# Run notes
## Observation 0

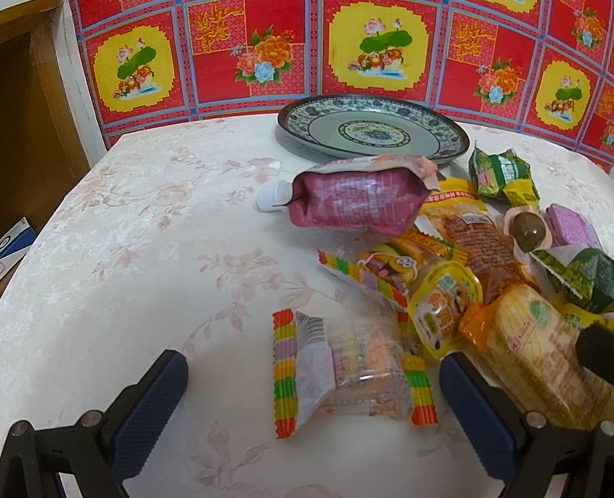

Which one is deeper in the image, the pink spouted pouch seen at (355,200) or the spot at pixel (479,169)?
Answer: The spot at pixel (479,169)
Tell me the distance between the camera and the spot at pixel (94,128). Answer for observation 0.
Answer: Approx. 32.6 cm
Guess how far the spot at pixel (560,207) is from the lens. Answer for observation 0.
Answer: Approx. 17.0 cm
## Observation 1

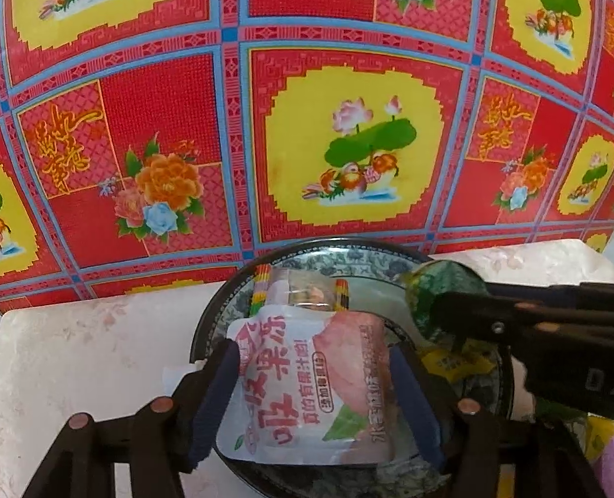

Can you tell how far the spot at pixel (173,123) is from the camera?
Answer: Approx. 14.4 cm
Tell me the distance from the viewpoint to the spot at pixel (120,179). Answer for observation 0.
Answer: Approx. 22.5 cm
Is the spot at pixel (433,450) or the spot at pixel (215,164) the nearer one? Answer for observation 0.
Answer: The spot at pixel (433,450)
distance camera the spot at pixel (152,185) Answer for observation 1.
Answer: Approx. 16.6 cm
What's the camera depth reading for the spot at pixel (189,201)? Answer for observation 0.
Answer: Approx. 19.3 cm
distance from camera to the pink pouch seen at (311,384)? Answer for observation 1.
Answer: Approx. 11.0 cm
